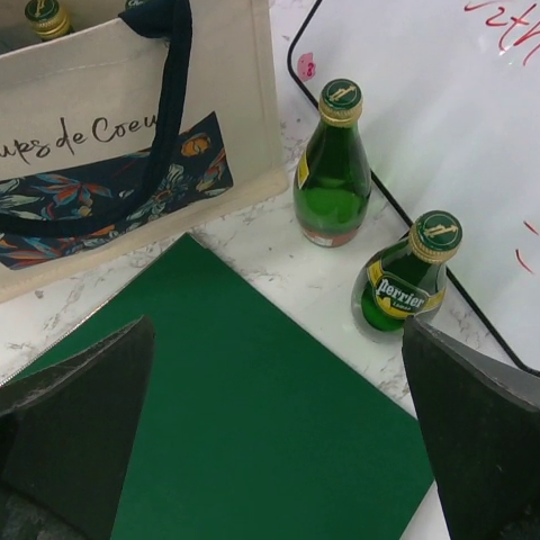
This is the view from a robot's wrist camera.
- In top-left-origin pixel coordinates, would checking whether the y of the gold-rimmed cap at (341, 98) is below the y of the green bottle at (333, 185) numerically return true?
a. yes
b. no
- a
- The left gripper takes the green bottle at (333, 185) and the right gripper takes the gold-rimmed cap at (341, 98), both held across their width. Which gripper is closed further, left arm or right arm?
a. left arm
b. right arm
- b
- Someone sees this photo reflected in a mirror. Which half, left or right, should they look at to find the part of the canvas bag at (41, 129)?
a. left
b. right
- b
- If y coordinates were measured upward from the bottom edge of the photo, which of the gold-rimmed cap at (341, 98) or the green bottle at (333, 185) would have the smaller y?
a. the gold-rimmed cap
b. the green bottle
- b
- If someone assumed the gold-rimmed cap at (341, 98) was exactly as large as the green bottle at (333, 185), would they underestimate or overestimate the size of the gold-rimmed cap at (341, 98)?
a. overestimate
b. underestimate
- a
